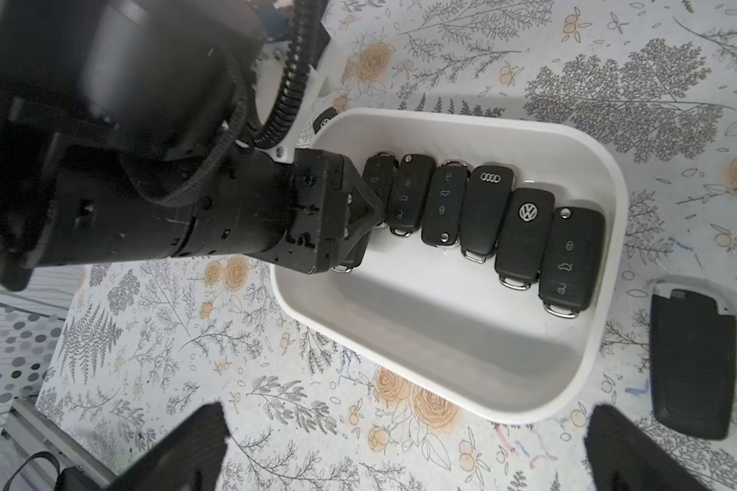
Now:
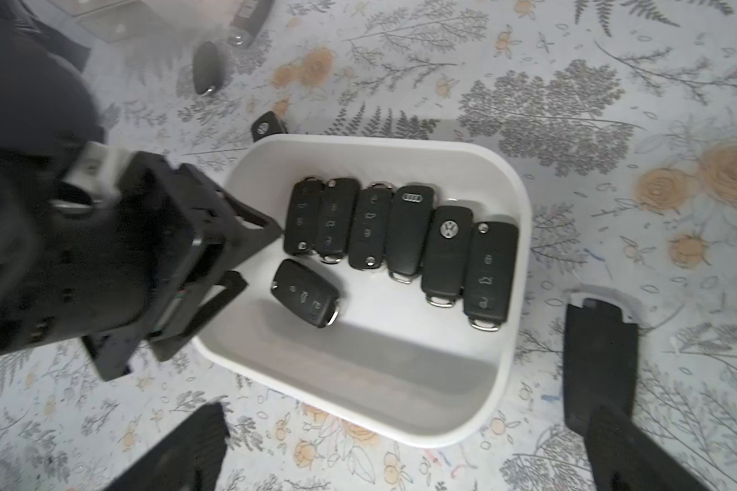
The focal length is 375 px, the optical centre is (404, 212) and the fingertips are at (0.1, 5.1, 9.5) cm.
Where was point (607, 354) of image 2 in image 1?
[701, 347]
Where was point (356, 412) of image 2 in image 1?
[434, 382]
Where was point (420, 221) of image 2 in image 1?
[497, 202]
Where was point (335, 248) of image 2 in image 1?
[406, 223]
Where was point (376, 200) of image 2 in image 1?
[451, 178]
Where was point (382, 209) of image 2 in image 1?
[457, 187]
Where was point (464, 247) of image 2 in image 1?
[543, 231]
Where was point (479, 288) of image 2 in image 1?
[557, 274]
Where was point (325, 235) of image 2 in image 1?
[396, 209]
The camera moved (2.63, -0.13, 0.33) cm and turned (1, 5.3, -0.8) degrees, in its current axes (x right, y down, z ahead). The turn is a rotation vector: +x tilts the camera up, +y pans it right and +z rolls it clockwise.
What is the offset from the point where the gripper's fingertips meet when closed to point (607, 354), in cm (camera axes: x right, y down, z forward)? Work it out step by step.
Same point in image 1: (701, 347)
Lens distortion: small
Corrected for the turn = (701, 347) rotated by (-1, -5.3, 0.8) degrees = (648, 349)
Shift in x = 648 - 607 = 41 px
Pixels from centre = 648 - 404 = 244 px
Depth = (focal length · move right - pixels from centre · move ahead) / shift = (375 · 2.63 - 244 · 0.33) / 41 = (986.25 - 80.52) / 41 = 905.73 / 41 = 22.1 cm
Right of the camera ≈ 12.0 cm
Down from the camera ≈ 7.8 cm
From the fingertips = (right, down, depth) - fingertips = (12.0, 7.8, 22.1) - (0.1, 5.1, 9.5) = (11.9, 2.7, 12.6) cm
Between the fingers? no
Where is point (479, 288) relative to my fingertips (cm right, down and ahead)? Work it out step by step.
Same point in image 1: (557, 274)
Lens distortion: small
Corrected for the turn = (557, 274) rotated by (-1, -5.3, 0.8) degrees = (517, 280)
Shift in x = 517 - 479 = 38 px
Pixels from centre = 517 - 404 = 113 px
Depth = (focal length · move right - pixels from centre · move ahead) / shift = (375 · 2.63 - 113 · 0.33) / 38 = (986.25 - 37.29) / 38 = 948.96 / 38 = 25.0 cm
Right of the camera ≈ 5.0 cm
Down from the camera ≈ 4.7 cm
From the fingertips = (right, down, depth) - fingertips = (5.0, 4.7, 25.0) - (0.1, 5.1, 9.5) = (4.9, -0.4, 15.5) cm
Between the fingers? no
